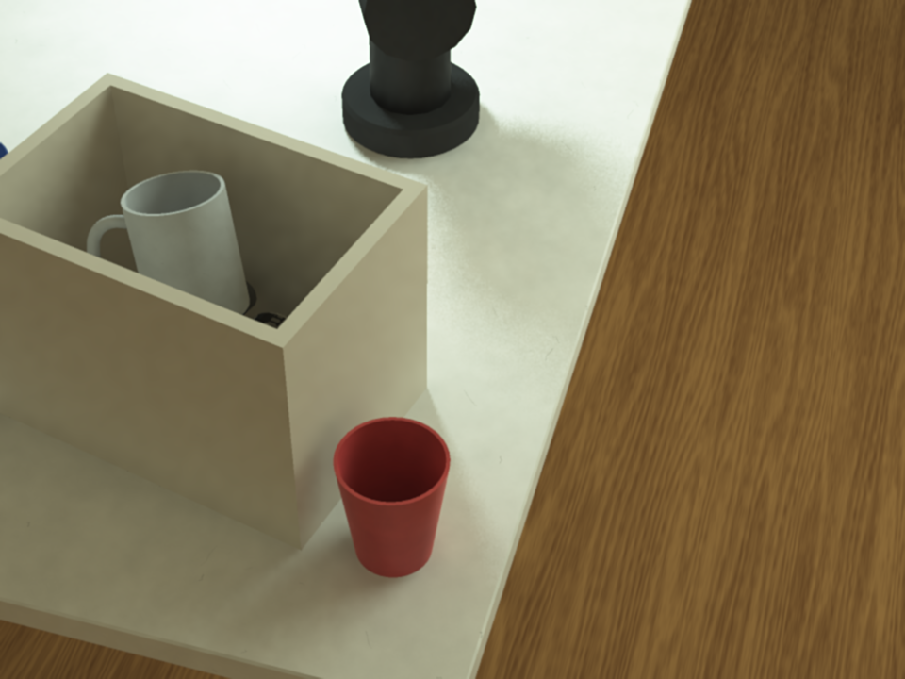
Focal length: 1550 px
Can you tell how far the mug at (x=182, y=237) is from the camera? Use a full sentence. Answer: The mug at (x=182, y=237) lies at roughly 1.163m from the camera.
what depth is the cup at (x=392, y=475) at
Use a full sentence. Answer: From the look of it, the cup at (x=392, y=475) is 1.196m from the camera.
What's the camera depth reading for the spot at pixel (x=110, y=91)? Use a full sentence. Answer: The camera is separated from the spot at pixel (x=110, y=91) by 1.264m.
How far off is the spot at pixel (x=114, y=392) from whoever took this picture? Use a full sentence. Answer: The camera depth at the spot at pixel (x=114, y=392) is 1.190m.
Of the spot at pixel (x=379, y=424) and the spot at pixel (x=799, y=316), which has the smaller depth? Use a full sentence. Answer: Of the spot at pixel (x=379, y=424) and the spot at pixel (x=799, y=316), the lower depth value goes to the spot at pixel (x=379, y=424).
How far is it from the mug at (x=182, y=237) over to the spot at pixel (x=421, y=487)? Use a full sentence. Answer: The distance of the mug at (x=182, y=237) from the spot at pixel (x=421, y=487) is about 0.262m.
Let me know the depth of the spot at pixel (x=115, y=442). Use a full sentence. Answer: The camera depth at the spot at pixel (x=115, y=442) is 1.237m.
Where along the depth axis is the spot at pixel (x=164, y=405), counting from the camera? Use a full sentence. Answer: The camera is separated from the spot at pixel (x=164, y=405) by 1.166m.
